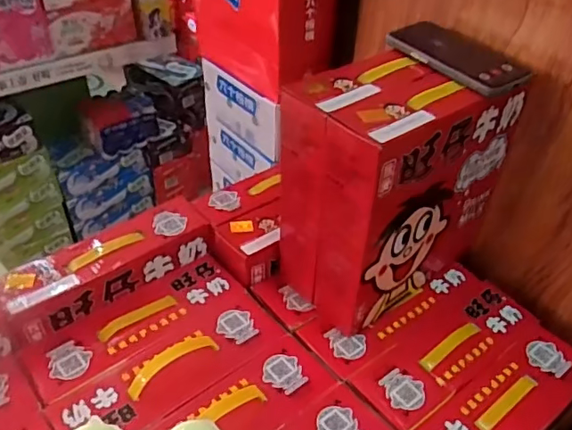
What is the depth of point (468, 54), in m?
0.60
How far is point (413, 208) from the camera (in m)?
0.59
